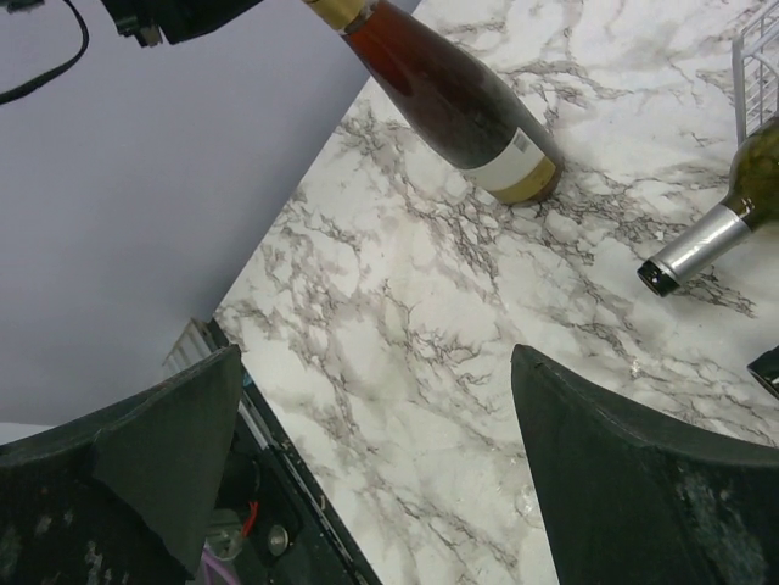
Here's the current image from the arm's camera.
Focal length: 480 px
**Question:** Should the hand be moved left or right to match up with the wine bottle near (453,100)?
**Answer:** right

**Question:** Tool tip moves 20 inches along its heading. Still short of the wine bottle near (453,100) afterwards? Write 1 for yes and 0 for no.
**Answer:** 0

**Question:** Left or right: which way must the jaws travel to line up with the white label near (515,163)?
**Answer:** right

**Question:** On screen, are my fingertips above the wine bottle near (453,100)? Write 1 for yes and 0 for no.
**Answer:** 0

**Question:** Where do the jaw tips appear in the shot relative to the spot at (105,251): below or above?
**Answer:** below

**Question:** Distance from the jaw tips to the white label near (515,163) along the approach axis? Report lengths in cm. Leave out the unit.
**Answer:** 25.8

